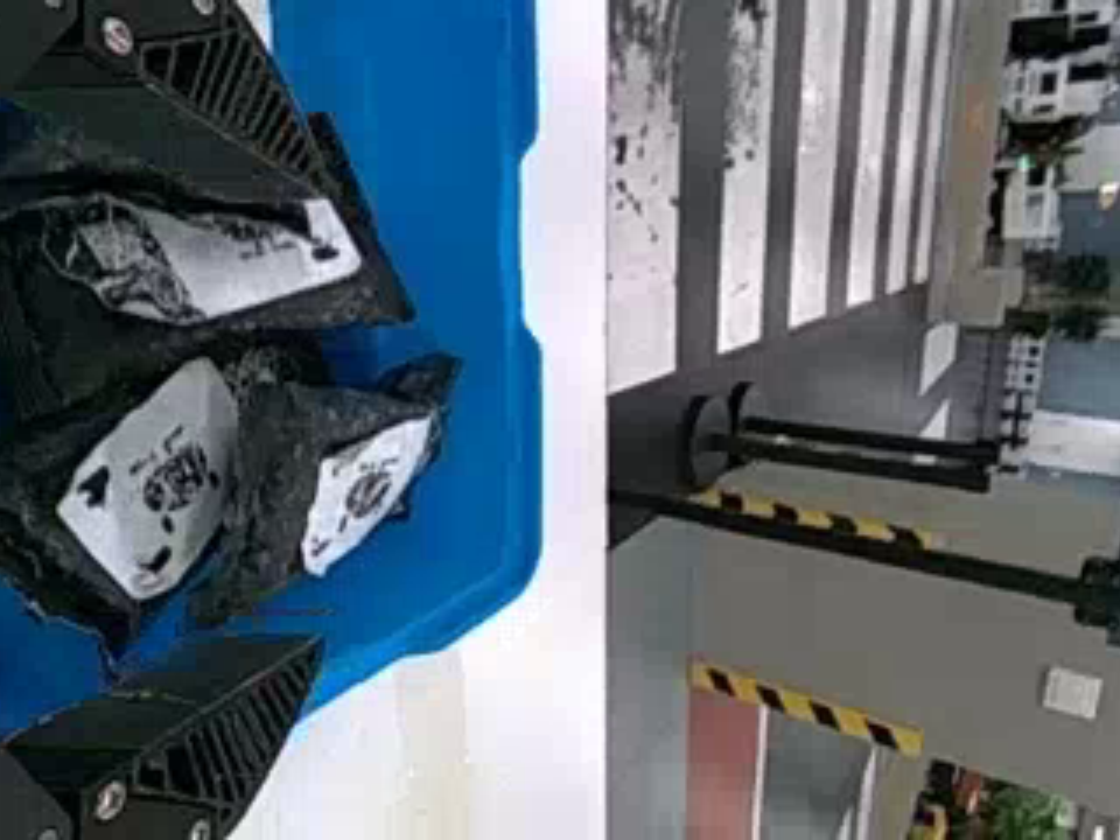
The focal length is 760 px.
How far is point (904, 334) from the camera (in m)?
5.463
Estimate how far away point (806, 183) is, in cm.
317.1
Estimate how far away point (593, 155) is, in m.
0.485
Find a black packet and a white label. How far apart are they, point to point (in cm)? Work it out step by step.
Black packet: at (306, 425), depth ≈ 23.9 cm
White label: at (141, 509), depth ≈ 23.3 cm
Difference in the image plane ≈ 5.5 cm
Depth difference = 23.9 - 23.3 = 0.6 cm
Distance = √(difference in the image plane² + depth difference²) = √(5.5² + 0.6²) = 5.5 cm
